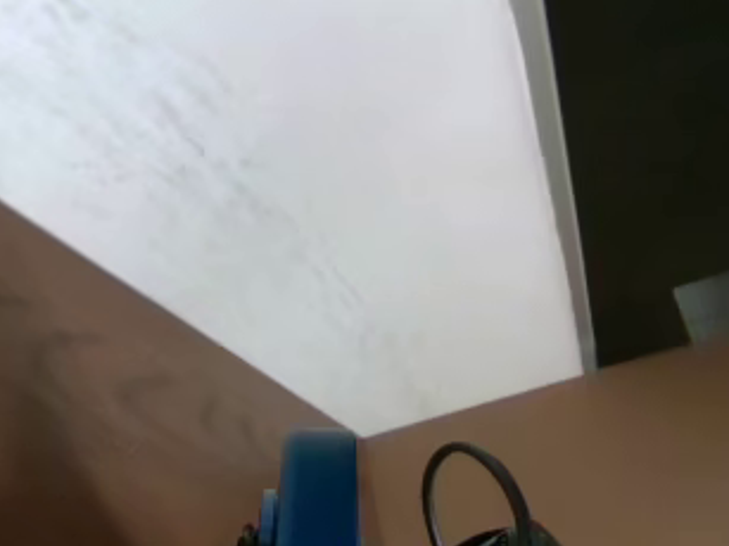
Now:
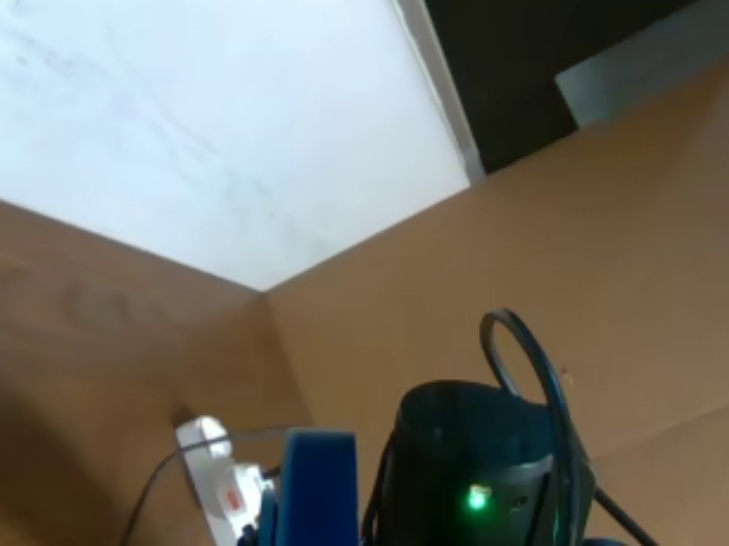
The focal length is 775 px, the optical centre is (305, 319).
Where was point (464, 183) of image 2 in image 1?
[576, 372]
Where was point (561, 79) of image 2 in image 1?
[679, 292]
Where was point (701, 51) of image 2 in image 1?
out of view
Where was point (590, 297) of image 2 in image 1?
[690, 507]
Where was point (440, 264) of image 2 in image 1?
[541, 445]
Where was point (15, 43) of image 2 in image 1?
[230, 191]
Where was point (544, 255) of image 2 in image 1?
[649, 456]
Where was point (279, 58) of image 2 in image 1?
[438, 235]
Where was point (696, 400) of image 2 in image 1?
out of view
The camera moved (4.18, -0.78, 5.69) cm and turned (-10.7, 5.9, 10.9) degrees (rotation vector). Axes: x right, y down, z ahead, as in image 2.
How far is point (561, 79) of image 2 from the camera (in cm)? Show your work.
Match in image 1: (679, 292)
Lens distortion: small
Without the rotation = (679, 292) rotated by (10.7, -5.9, -10.9) degrees = (570, 87)
Disparity in x = 570 - 561 = 9 px, too small to triangulate
Depth by eye: about 101.9 cm
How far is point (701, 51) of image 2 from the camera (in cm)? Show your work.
Match in image 1: out of view, so can't triangulate
Depth by eye: about 98.9 cm
